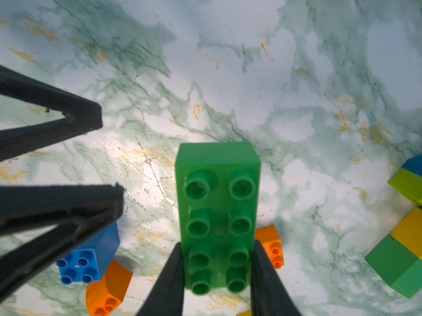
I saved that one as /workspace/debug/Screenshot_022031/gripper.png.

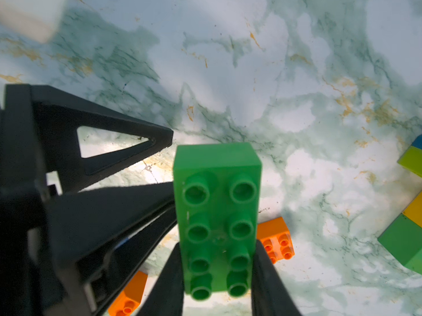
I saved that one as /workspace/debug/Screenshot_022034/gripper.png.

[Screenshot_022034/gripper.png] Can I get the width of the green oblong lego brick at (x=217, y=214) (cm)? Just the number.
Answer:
3.1
